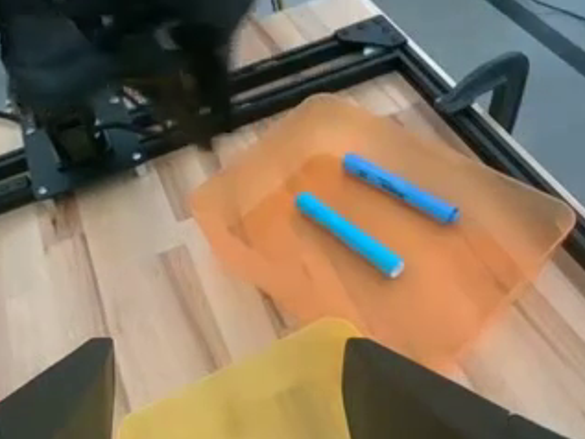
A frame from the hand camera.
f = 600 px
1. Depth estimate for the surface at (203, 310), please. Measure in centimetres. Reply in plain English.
Somewhere near 52.4cm.
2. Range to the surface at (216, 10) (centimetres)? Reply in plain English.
Looks like 29.6cm.
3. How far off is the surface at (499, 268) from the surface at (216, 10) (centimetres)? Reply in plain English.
That's roughly 34.8cm.
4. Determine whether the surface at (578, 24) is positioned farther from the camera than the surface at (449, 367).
Yes
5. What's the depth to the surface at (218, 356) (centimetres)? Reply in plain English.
The camera is 49.4cm from the surface at (218, 356).
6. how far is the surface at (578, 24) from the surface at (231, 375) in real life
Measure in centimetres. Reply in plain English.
Best guess: 208.4cm.
